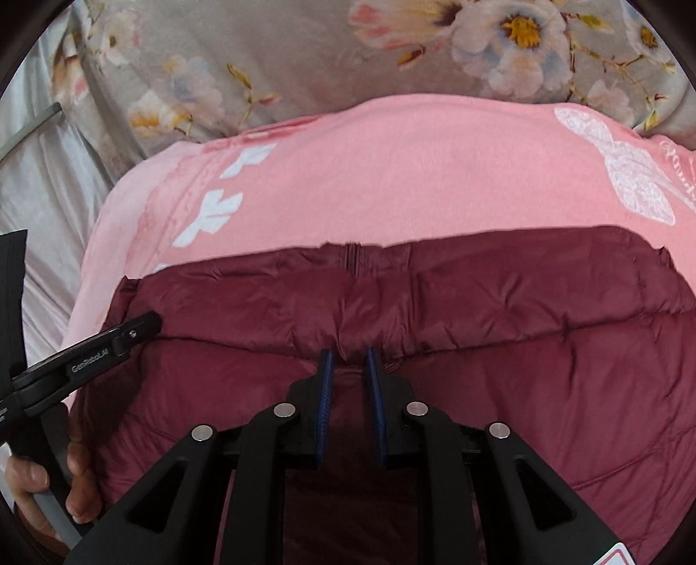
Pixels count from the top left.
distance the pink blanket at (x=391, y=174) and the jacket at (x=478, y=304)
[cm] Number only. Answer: 19.7
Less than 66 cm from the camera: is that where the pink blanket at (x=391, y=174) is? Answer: Yes
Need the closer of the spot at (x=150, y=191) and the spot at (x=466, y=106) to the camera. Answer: spot at (x=466, y=106)
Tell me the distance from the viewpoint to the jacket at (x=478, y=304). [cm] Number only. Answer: 11.8
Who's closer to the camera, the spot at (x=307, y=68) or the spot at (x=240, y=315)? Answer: spot at (x=240, y=315)
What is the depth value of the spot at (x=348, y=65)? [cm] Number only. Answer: 31.0
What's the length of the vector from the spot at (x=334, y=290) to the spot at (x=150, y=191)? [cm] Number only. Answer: 46.3
